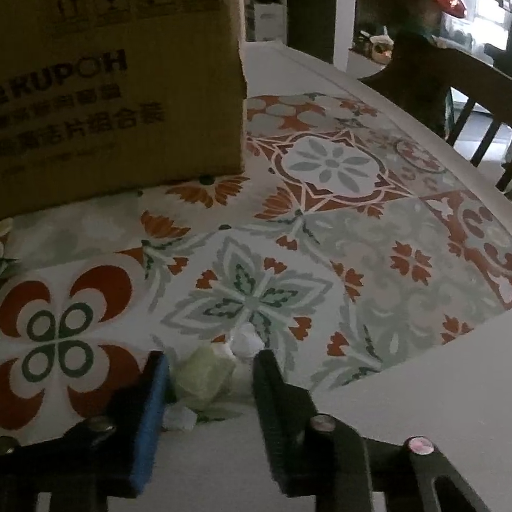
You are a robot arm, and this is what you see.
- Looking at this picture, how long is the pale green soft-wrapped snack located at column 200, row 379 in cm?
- Probably 2.6 centimeters.
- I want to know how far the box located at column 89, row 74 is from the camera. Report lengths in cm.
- Close to 14.3 centimeters.
